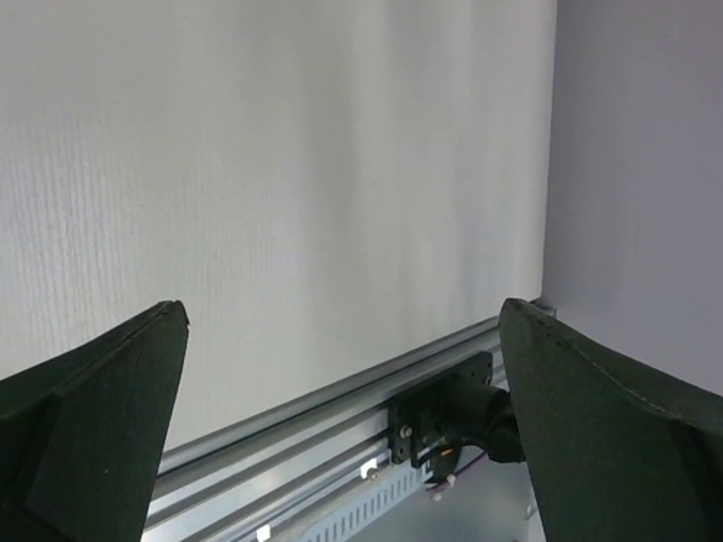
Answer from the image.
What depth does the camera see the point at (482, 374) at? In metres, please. Roughly 0.69 m
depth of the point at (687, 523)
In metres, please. Roughly 0.07 m
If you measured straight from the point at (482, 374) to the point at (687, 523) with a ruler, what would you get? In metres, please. Roughly 0.64 m
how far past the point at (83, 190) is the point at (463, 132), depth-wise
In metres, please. Roughly 0.30 m
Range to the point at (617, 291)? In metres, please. Roughly 0.82 m
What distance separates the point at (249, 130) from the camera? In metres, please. Roughly 0.39 m
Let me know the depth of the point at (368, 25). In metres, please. Roughly 0.47 m
